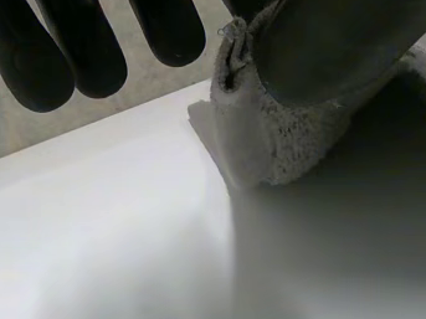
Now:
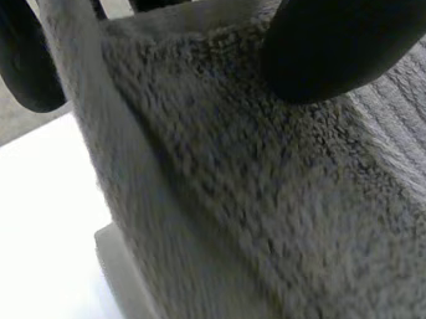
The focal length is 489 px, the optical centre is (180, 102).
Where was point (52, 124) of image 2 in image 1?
[190, 88]
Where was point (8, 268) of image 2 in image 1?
[141, 197]
